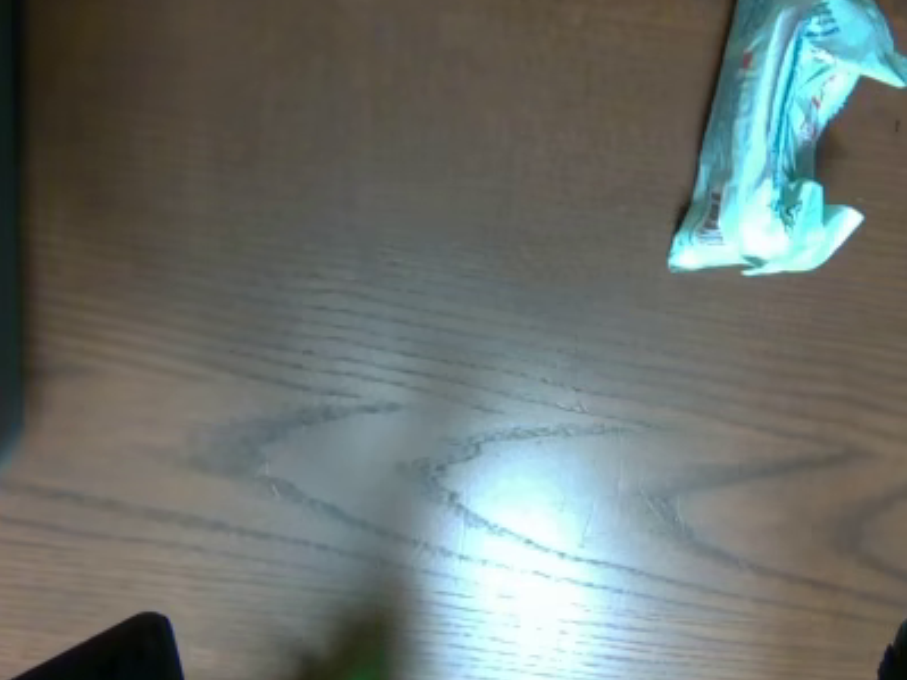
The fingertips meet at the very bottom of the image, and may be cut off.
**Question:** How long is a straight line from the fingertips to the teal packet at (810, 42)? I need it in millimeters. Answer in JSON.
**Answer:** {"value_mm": 236}

